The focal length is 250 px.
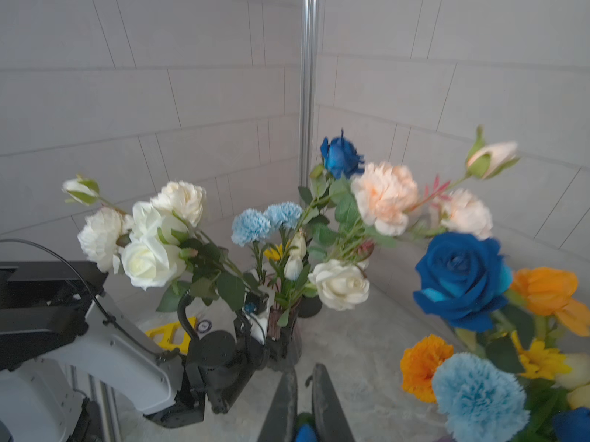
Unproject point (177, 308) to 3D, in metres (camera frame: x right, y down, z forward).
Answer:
(-0.158, 0.110, 0.336)

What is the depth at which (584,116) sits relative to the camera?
1.176ft

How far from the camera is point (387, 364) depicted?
586 millimetres

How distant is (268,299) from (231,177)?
1.451 feet

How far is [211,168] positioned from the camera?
71.7 cm

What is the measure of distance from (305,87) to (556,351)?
77.5 cm

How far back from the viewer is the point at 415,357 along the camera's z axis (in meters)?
0.302

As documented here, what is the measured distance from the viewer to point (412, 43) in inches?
20.21

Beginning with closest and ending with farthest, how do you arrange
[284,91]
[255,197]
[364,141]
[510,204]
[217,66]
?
[510,204] → [217,66] → [364,141] → [284,91] → [255,197]

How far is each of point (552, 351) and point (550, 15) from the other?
434 millimetres

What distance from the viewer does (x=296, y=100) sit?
78.9 cm

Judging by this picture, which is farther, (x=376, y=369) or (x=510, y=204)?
(x=376, y=369)

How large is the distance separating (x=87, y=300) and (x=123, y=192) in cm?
41.8

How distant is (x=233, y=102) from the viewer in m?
0.683

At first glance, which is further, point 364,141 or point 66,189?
point 364,141

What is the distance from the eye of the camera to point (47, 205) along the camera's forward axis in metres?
0.542

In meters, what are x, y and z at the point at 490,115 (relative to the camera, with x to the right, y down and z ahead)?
(0.357, -0.178, 0.443)

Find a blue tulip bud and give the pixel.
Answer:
(305, 434)
